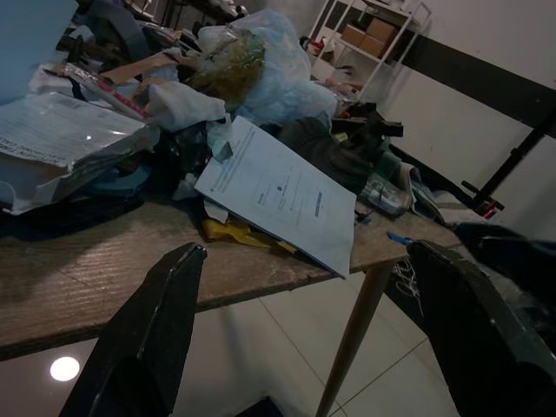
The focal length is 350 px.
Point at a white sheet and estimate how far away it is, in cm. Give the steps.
Location: (279, 191)
Edges: (226, 159), (353, 237)
Size in pixels = √((353 − 226)² + (237 − 159)²) = 149 px
Real size ≈ 15.0 cm
Distance = focal length × real size ÷ size in pixels = 350 × 15.0 ÷ 149 = 35.2 cm
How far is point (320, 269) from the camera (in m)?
0.313
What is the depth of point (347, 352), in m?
0.806
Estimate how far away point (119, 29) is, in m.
0.436
